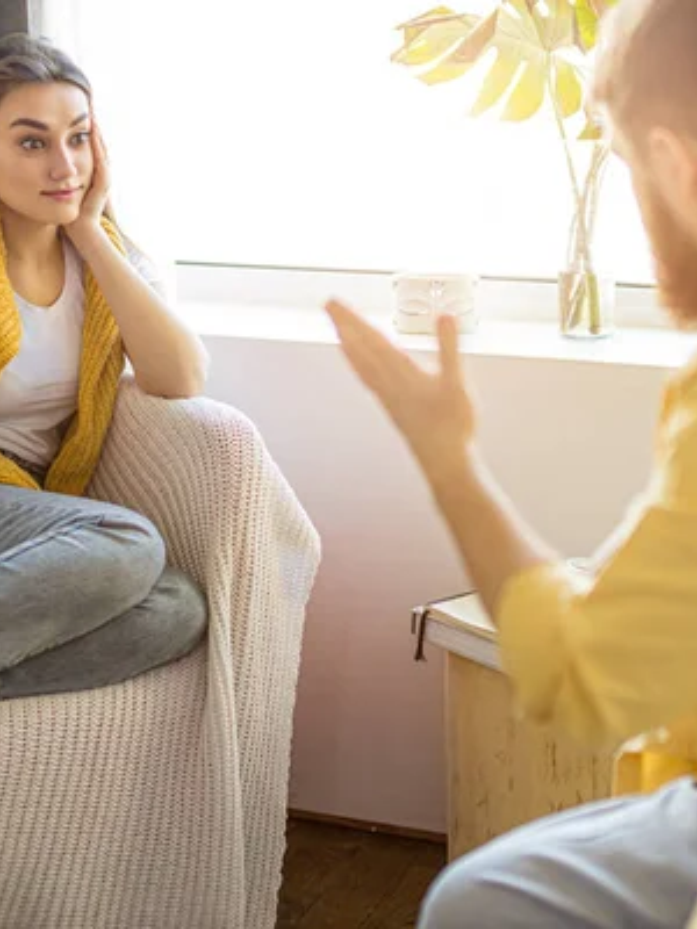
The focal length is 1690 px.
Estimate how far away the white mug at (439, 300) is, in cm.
226.4
